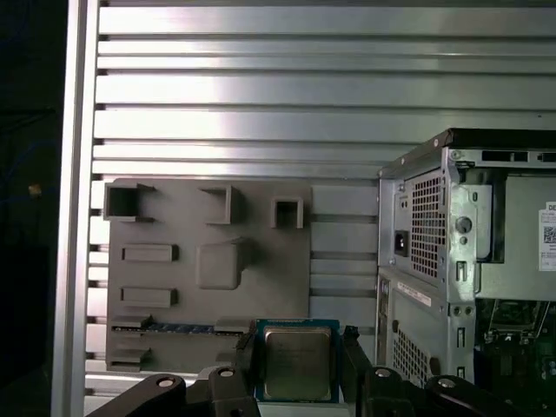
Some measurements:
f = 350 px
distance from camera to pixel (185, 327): 14.1 inches
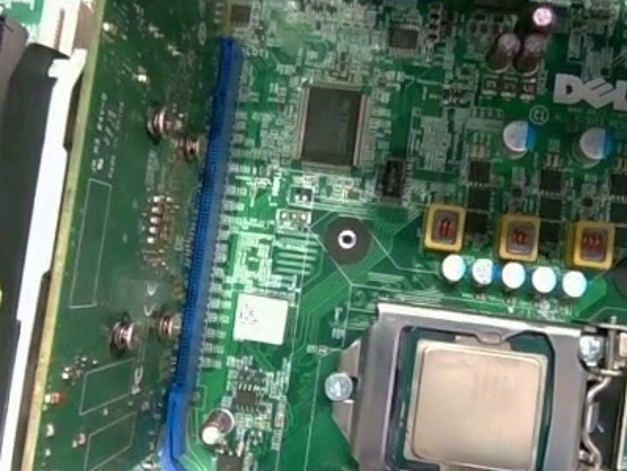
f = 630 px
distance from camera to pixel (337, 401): 6.2 inches
